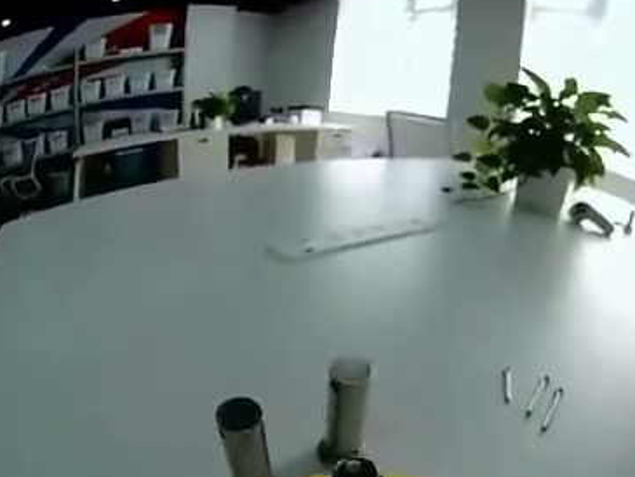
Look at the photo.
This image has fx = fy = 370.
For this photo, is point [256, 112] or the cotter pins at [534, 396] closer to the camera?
That's the cotter pins at [534, 396].
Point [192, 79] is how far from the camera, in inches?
It's roughly 181.2 in from the lens.
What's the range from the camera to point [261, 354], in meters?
0.265 m from the camera.
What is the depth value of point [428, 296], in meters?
That's 0.359 m.
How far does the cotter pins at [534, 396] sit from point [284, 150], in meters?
They're about 3.636 m apart.
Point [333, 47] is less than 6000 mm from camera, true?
yes
